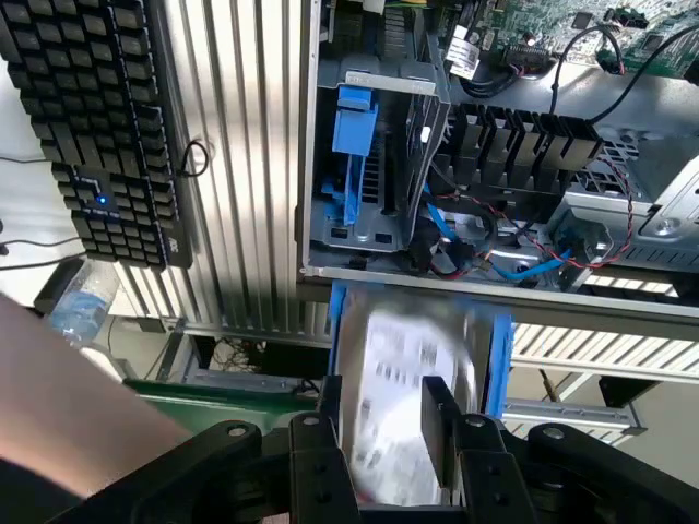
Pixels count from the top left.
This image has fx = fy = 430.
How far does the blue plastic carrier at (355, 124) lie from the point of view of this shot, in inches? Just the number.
9.3
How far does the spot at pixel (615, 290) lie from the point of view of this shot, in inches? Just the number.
14.3
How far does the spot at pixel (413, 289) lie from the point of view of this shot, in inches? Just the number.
12.3
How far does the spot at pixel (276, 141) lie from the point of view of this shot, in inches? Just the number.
16.7
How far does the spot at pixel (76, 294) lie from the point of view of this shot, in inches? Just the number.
26.0
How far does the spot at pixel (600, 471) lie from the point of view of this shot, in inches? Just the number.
3.5
